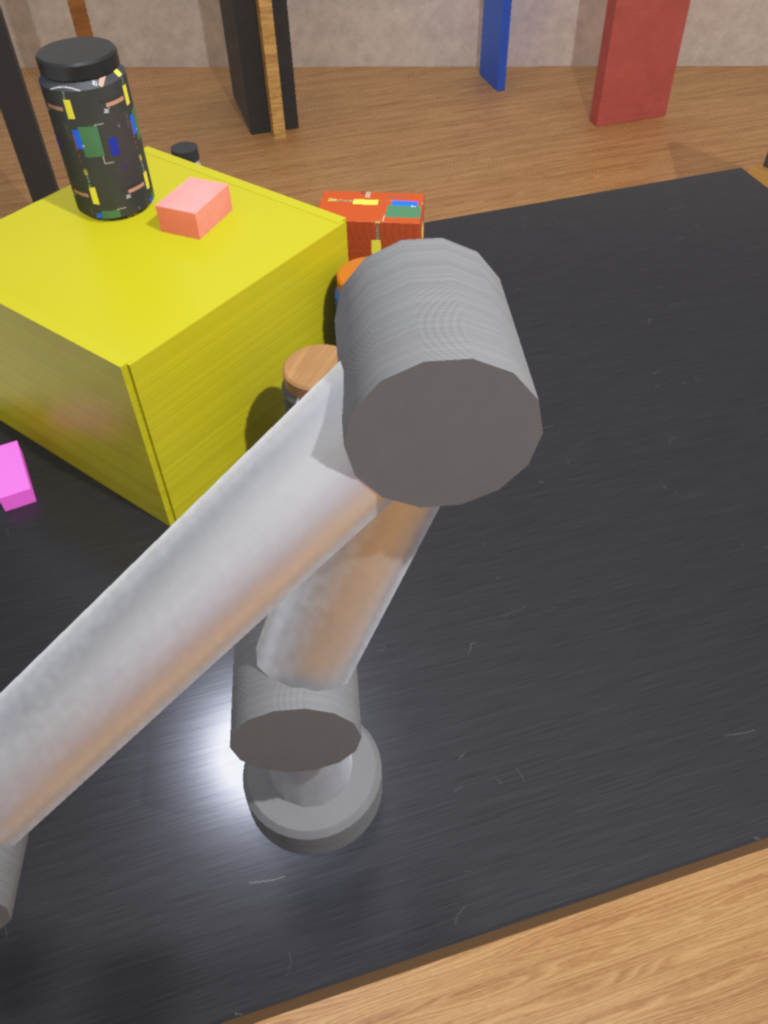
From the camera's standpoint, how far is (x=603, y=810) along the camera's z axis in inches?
23.24

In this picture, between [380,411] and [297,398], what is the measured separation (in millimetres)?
426

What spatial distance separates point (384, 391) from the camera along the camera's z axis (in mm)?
290

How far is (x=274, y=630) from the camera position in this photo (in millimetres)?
439

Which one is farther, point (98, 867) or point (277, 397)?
point (277, 397)

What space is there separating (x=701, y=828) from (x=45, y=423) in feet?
2.202

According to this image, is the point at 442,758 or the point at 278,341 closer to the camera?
the point at 442,758

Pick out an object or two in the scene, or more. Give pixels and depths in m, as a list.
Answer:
- jar [95, 127]: 0.731 m

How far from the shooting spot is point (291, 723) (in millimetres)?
453

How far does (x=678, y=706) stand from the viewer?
0.644m

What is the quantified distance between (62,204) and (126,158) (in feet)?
0.344

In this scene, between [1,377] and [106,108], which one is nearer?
[106,108]

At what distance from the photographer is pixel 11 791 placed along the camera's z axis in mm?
365

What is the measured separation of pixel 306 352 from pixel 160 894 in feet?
1.434

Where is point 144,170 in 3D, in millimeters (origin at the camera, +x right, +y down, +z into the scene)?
(-225, -321, 788)

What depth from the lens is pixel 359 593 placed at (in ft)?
1.286

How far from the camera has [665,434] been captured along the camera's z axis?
2.796ft

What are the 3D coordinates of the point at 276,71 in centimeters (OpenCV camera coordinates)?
(-41.0, -168.1, 319.5)
